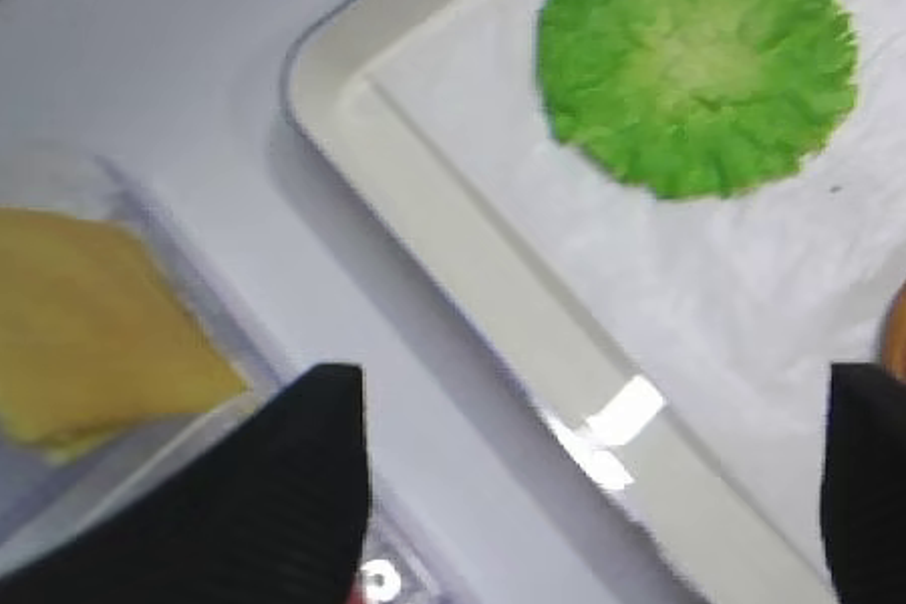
Q: left or right of the jaws: the cheese seen at (69, 325)
A: Left.
Q: What forward advance puts the fingertips level with the cheese seen at (69, 325), in inches? Round it. Spell it out.
A: Six inches.
